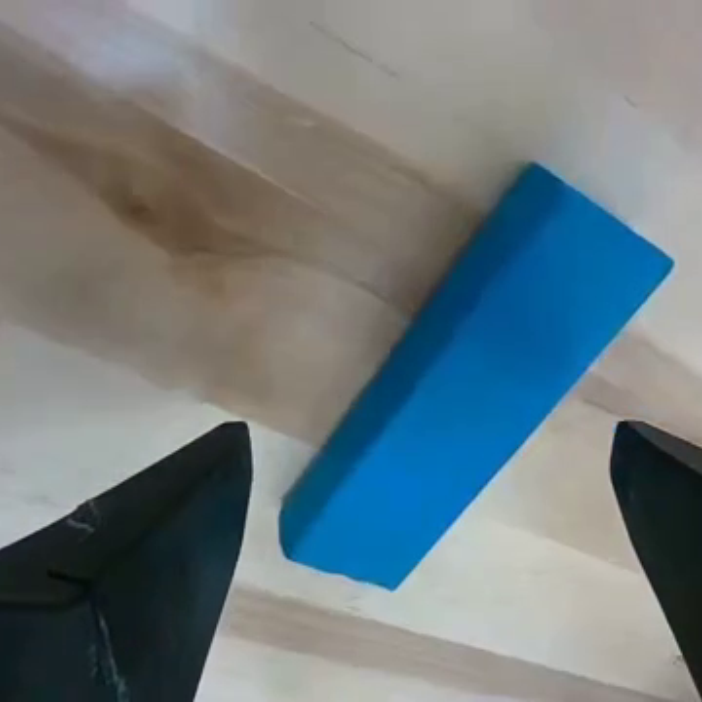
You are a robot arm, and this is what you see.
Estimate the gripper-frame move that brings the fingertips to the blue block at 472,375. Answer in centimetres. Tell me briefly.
0.5 cm to the right, 0.9 cm up and 1.3 cm forward in the hand's frame.
